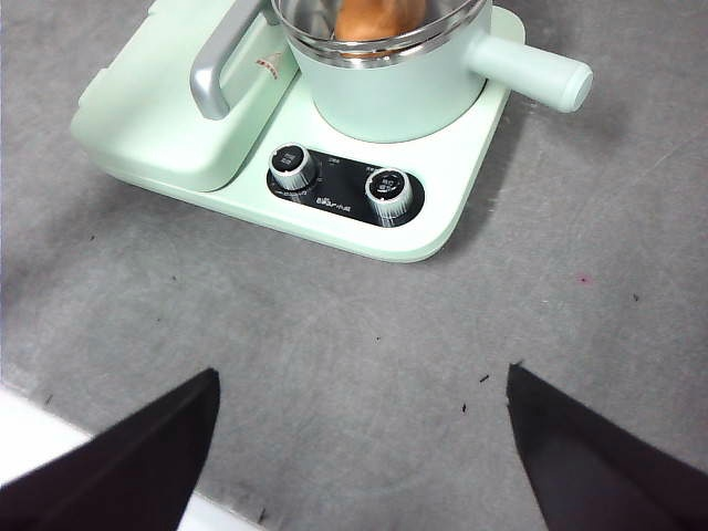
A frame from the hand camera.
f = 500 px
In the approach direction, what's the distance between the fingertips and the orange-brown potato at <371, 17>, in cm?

Something like 29.1 centimeters.

